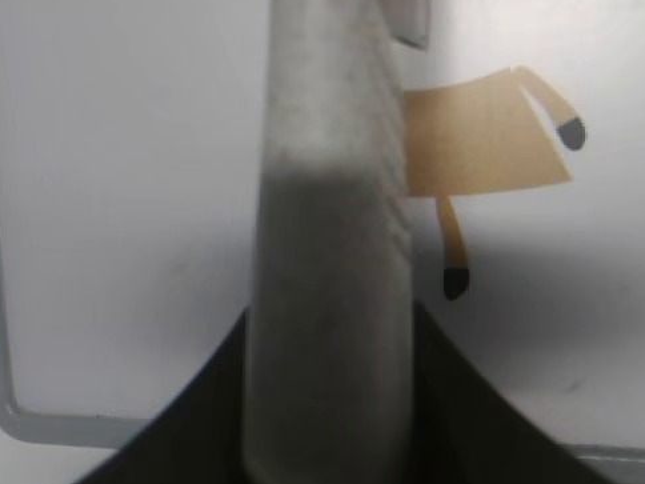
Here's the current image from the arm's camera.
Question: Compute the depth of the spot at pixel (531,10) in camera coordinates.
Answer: Around 4 inches.

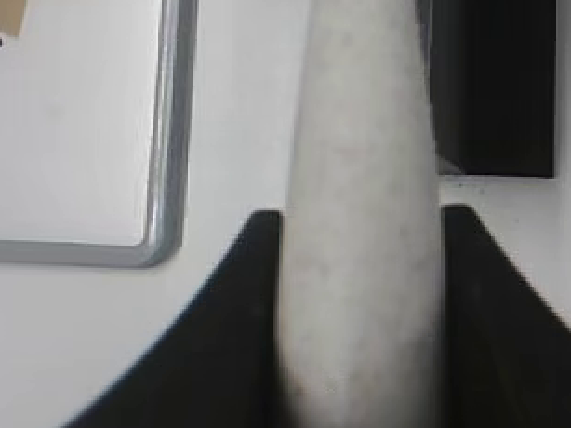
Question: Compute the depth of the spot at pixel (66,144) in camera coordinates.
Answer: Around 14 inches.

